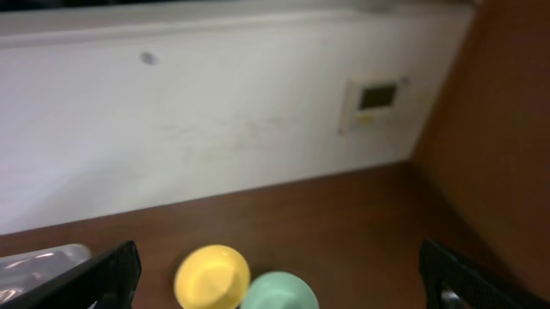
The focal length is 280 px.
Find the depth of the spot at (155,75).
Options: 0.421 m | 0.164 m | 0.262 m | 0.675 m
0.421 m

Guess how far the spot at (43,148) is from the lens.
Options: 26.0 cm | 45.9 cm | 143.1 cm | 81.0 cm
45.9 cm

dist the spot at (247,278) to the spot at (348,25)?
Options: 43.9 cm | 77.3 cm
43.9 cm

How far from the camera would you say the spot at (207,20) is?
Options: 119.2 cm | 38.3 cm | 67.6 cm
38.3 cm

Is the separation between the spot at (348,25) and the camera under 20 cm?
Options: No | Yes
No

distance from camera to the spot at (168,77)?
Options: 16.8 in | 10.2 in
16.8 in

